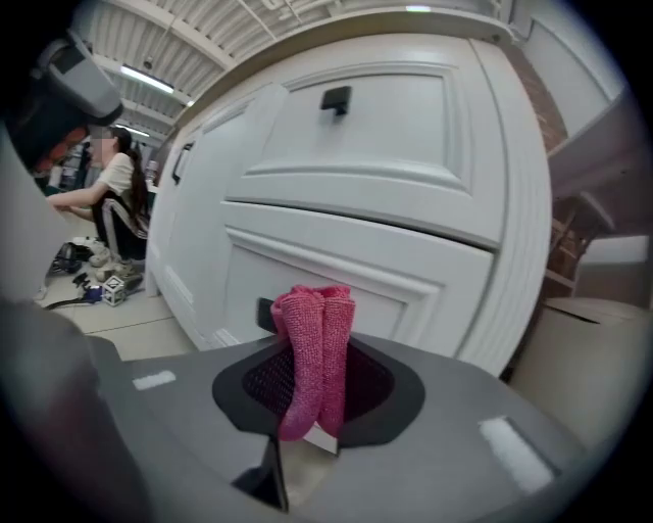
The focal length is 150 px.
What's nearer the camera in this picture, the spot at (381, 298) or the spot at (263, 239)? The spot at (381, 298).
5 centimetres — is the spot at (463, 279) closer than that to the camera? No.
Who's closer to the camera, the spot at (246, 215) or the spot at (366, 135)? The spot at (366, 135).
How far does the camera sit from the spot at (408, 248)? 9.9 centimetres.
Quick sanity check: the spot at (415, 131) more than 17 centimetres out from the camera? No.
